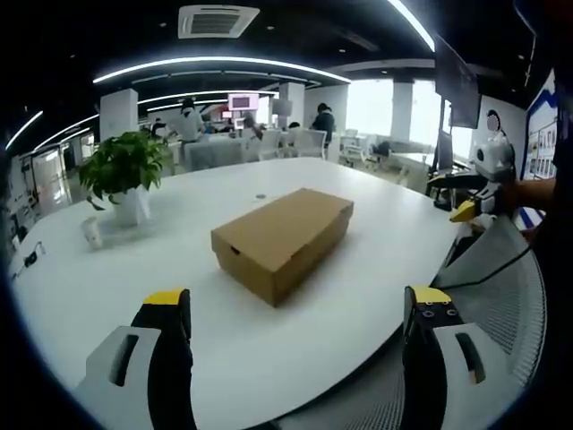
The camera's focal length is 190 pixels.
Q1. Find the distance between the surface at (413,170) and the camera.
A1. 6.6 feet

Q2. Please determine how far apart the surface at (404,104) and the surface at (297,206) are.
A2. 17.8 feet

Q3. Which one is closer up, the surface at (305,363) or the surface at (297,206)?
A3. the surface at (305,363)

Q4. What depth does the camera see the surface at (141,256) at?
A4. 1.1 feet

